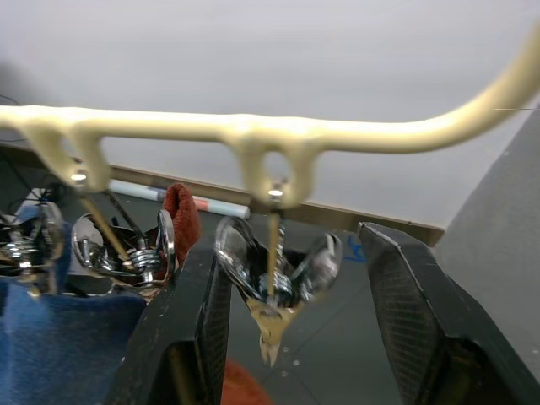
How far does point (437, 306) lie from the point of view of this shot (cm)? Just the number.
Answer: 6.4
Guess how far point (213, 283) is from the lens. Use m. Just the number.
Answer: 0.072
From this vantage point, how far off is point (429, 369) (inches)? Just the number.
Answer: 2.5
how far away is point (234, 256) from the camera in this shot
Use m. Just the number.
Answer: 0.086
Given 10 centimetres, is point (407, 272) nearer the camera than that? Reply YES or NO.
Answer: YES
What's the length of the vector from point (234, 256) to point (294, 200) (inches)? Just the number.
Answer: 1.0
